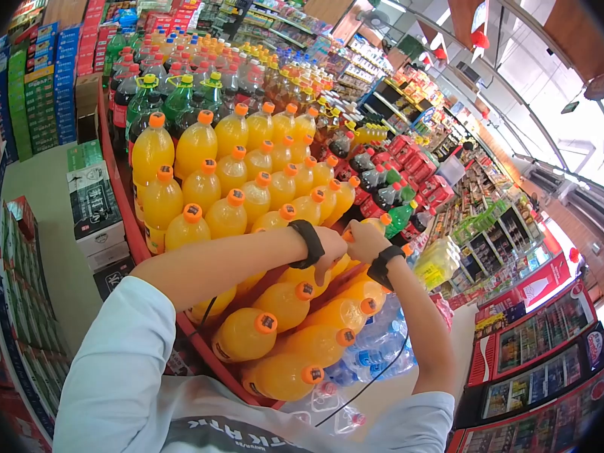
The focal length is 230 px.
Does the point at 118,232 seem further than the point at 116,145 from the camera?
Yes

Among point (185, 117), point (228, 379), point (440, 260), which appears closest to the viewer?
point (228, 379)

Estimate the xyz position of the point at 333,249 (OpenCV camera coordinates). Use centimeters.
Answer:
(4.8, 3.6, 35.7)

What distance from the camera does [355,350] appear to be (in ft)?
1.843

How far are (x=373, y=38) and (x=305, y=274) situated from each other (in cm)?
933.5

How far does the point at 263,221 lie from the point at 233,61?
2.123 ft

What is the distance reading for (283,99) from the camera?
95.5 cm

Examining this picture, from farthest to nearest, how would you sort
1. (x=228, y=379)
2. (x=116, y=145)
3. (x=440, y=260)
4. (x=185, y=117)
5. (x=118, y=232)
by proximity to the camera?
(x=440, y=260), (x=118, y=232), (x=116, y=145), (x=185, y=117), (x=228, y=379)

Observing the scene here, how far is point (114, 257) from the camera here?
65.1cm

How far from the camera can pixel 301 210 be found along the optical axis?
0.543 m

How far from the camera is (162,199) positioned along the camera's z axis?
36.4cm

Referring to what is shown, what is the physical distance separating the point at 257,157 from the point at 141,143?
28.3 cm

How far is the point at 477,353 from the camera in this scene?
6.821 ft

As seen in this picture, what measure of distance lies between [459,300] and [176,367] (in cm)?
283.2

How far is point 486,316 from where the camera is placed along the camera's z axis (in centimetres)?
256.5

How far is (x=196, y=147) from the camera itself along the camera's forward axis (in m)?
0.414

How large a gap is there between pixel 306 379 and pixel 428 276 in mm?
648

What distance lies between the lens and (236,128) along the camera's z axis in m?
0.500

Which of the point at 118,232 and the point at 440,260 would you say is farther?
the point at 440,260

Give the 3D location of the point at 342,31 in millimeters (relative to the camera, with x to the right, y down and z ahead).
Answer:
(562, -2670, 2295)

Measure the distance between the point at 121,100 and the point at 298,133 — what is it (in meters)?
0.537

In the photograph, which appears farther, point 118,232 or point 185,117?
point 118,232

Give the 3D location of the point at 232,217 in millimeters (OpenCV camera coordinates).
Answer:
(-128, -17, 414)
